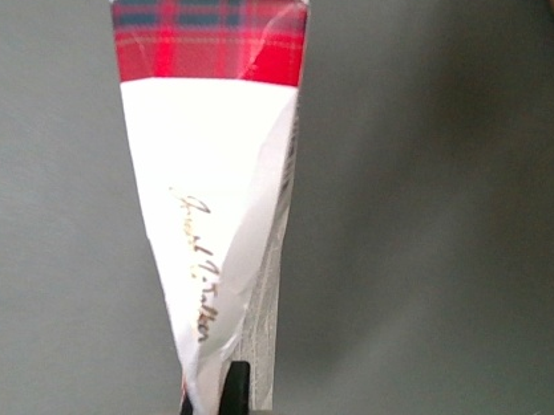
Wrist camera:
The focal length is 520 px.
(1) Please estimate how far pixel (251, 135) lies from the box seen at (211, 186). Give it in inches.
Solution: about 0.6 in
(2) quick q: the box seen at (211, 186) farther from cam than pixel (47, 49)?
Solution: no
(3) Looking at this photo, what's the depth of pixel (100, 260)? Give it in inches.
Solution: about 11.3 in
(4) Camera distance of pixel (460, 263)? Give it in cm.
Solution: about 32.0 cm
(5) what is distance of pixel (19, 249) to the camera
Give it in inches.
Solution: about 11.0 in
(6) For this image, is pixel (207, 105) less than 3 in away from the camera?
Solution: no
